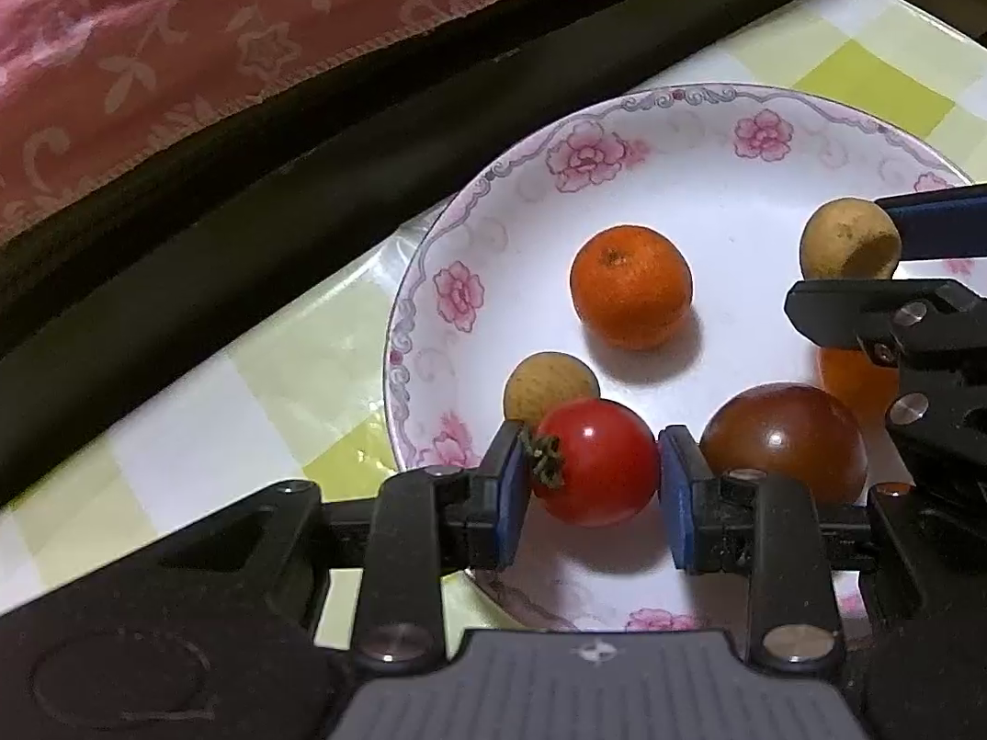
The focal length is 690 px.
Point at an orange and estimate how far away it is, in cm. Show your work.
Pixel: (632, 286)
Opposite edges: (631, 225), (631, 352)
Size in the image = 352 - 225 = 127 px
True size ≈ 3.5 cm
Depth = focal length * true size / size in the image = 690 * 3.5 / 127 = 19.0 cm
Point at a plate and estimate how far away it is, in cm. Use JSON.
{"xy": [425, 286], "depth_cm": 19.0}
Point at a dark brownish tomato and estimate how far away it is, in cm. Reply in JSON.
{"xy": [784, 439], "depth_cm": 13.8}
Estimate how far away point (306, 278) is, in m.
0.23
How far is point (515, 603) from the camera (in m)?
0.13
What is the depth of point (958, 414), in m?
0.09
